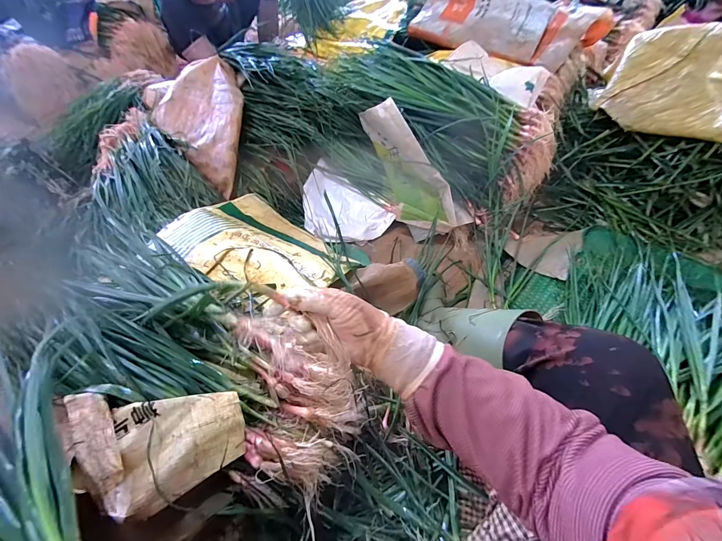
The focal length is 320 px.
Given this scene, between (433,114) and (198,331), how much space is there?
0.70m

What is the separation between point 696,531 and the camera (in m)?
0.14

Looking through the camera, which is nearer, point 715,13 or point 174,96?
point 174,96

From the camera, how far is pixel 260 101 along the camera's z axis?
3.003 feet

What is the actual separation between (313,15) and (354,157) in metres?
0.79

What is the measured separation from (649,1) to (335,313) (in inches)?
82.78

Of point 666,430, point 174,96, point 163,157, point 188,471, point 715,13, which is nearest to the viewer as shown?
point 666,430

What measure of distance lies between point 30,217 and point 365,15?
141.5 centimetres

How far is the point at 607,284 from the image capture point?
75.0cm

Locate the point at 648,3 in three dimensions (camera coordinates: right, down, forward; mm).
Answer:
(1264, -1178, 1410)

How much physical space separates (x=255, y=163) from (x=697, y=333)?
3.615 feet

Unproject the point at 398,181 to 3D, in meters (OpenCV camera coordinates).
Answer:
(0.103, -0.246, 0.887)

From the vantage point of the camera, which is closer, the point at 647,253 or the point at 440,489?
the point at 440,489

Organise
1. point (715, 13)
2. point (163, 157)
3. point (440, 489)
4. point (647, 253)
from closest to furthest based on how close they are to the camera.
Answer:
point (440, 489)
point (647, 253)
point (163, 157)
point (715, 13)

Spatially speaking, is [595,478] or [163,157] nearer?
[595,478]

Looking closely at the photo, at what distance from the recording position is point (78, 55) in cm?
154.3

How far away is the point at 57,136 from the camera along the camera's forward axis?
4.000 feet

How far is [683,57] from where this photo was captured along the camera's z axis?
0.79 meters

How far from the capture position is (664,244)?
31.12 inches

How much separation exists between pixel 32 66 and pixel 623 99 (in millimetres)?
2242

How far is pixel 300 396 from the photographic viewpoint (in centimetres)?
47.3

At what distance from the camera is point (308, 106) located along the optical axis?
36.55 inches

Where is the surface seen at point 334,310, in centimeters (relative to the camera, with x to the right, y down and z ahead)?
(-2.4, 3.7, 29.8)
